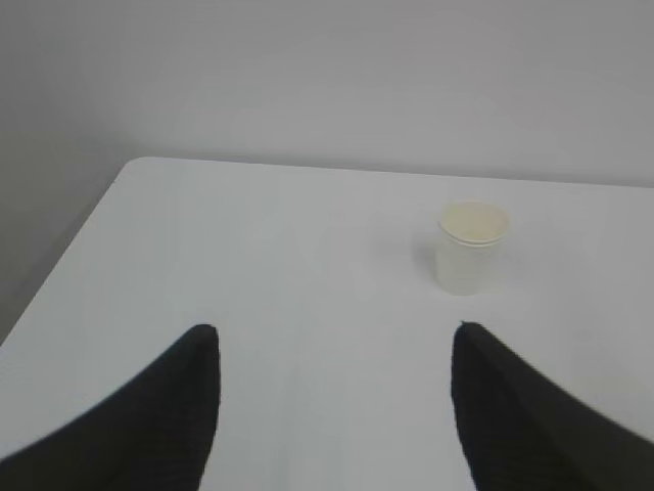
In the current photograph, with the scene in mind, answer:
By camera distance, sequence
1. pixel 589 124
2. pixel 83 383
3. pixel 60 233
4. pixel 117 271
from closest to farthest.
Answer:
pixel 83 383
pixel 117 271
pixel 589 124
pixel 60 233

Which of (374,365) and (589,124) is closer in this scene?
(374,365)

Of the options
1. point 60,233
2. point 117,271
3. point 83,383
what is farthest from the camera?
point 60,233

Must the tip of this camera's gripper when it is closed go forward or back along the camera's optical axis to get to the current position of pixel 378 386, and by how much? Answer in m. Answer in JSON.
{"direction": "forward", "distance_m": 0.333}

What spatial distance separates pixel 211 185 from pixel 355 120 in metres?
0.224

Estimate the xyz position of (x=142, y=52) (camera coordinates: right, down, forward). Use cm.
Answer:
(-24.4, -23.3, 67.0)

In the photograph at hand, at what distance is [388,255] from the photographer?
0.596m

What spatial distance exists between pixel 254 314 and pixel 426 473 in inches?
8.58

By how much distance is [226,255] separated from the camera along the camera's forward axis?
0.582 m

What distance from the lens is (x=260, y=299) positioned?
1.741 feet

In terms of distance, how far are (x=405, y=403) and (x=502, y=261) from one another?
236mm

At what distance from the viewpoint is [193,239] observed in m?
0.601

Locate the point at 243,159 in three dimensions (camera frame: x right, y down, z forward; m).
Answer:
(-0.129, -0.108, 0.774)

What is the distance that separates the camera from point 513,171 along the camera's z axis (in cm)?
75.4

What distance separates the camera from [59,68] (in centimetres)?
69.1

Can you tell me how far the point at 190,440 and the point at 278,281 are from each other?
1.489ft

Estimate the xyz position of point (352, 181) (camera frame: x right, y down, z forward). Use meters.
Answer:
(0.036, -0.068, 0.717)

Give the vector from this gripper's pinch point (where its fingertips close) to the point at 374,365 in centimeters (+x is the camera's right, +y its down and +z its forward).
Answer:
(4.1, 9.2, 34.9)

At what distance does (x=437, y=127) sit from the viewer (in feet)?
2.354

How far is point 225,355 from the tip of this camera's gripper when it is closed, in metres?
0.377

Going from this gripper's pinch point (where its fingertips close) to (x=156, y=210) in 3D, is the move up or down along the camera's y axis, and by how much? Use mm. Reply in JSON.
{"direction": "up", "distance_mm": 59}

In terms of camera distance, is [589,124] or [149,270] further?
[589,124]

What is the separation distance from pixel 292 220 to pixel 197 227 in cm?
11.8

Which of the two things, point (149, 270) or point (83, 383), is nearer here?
point (83, 383)

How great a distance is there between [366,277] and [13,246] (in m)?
0.732

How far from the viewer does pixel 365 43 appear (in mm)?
645

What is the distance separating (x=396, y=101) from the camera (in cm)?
69.7
